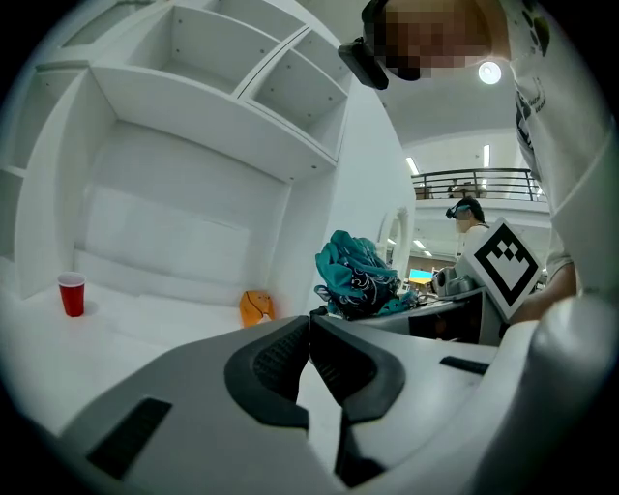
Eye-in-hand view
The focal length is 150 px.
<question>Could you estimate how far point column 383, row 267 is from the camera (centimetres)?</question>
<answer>15.8</answer>
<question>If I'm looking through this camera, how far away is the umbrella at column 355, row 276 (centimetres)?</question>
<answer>15.0</answer>
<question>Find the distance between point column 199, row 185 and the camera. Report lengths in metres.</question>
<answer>0.413</answer>
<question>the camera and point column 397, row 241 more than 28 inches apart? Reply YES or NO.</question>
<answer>YES</answer>
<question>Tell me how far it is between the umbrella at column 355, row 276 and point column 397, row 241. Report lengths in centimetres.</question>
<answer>164.0</answer>
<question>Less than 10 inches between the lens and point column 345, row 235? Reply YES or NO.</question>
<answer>YES</answer>
